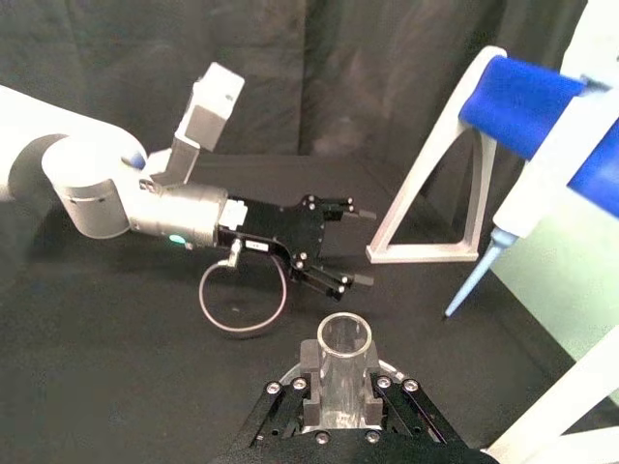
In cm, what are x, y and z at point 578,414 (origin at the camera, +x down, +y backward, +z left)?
(12.0, -24.9, -17.8)

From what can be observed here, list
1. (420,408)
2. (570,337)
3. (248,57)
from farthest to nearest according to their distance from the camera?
(570,337) > (248,57) > (420,408)

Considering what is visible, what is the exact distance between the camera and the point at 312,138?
799 mm

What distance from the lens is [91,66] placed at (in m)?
0.64

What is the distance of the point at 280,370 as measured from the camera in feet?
1.19

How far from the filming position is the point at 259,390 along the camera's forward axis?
0.34 metres

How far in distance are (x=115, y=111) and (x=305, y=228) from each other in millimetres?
524

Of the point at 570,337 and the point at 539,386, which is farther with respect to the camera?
the point at 570,337

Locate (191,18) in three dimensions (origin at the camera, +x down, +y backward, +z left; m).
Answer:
(-0.351, -0.618, 0.191)

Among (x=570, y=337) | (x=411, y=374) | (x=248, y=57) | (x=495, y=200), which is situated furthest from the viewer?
(x=495, y=200)

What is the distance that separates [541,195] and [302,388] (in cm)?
23.9

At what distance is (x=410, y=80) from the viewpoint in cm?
75.6

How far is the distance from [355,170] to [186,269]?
0.43 m

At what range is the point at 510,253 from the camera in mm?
894

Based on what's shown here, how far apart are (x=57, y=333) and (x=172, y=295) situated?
112 mm

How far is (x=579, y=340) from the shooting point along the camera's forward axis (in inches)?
28.78

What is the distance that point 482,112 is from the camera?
15.23 inches

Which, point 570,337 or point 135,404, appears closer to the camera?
point 135,404

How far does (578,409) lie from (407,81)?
25.97 inches

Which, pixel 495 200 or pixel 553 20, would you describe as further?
pixel 495 200

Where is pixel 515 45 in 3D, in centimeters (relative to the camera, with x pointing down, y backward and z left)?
(-35.4, -71.3, -39.2)

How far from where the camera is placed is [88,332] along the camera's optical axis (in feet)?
1.22

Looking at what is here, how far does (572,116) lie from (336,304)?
11.40 inches
